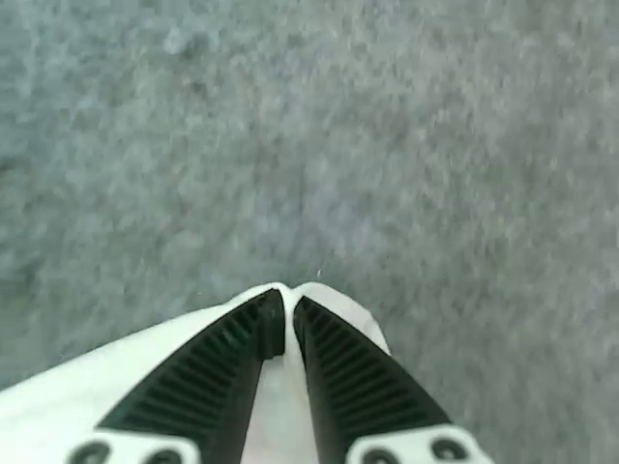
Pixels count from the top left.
### Tell me the distance from the camera to the point at (225, 164). Roughly is fine.
around 142 millimetres

### Tell me the distance from the camera to the point at (524, 436). Roughly is fine.
around 173 millimetres

### Tell me the distance from the camera to the point at (241, 125). Roughly is fine.
around 141 millimetres

### Tell me the distance from the camera to the point at (342, 378). Roughly is fine.
around 96 millimetres

### Tell me the distance from the camera to the point at (74, 386). Roughly is fine.
around 132 millimetres

### Tell me the distance from the camera to the point at (331, 221). Roughly is fine.
around 150 millimetres

